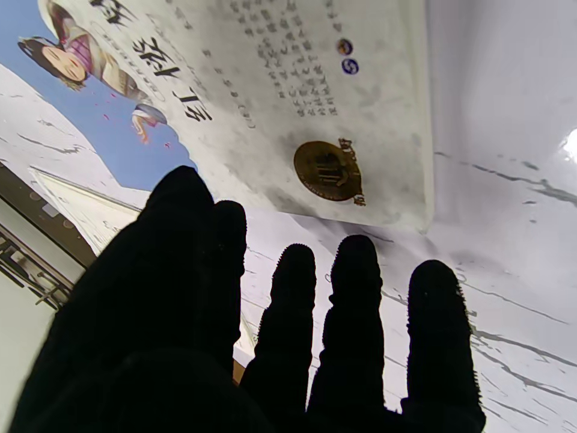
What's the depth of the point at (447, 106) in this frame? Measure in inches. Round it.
around 4 inches
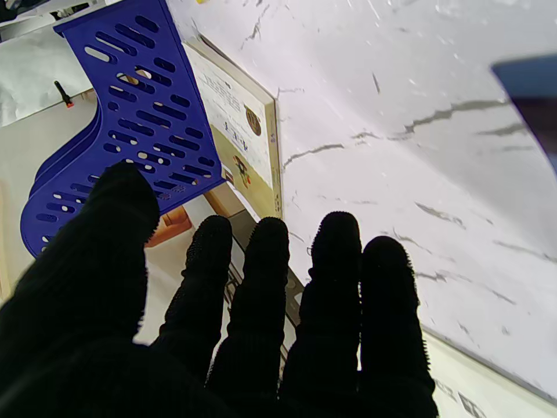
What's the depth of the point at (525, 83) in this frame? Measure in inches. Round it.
around 4 inches
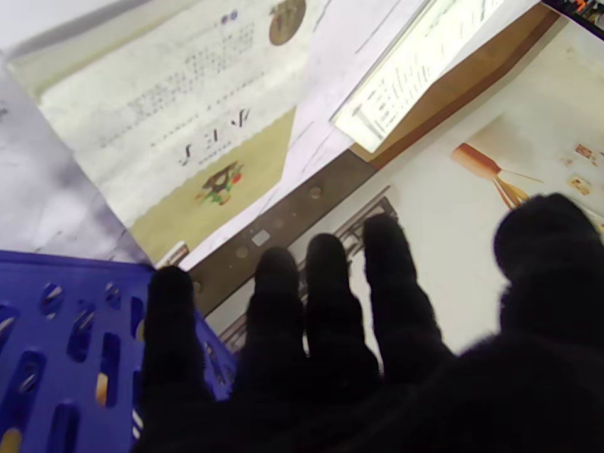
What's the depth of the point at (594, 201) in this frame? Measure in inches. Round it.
around 23 inches
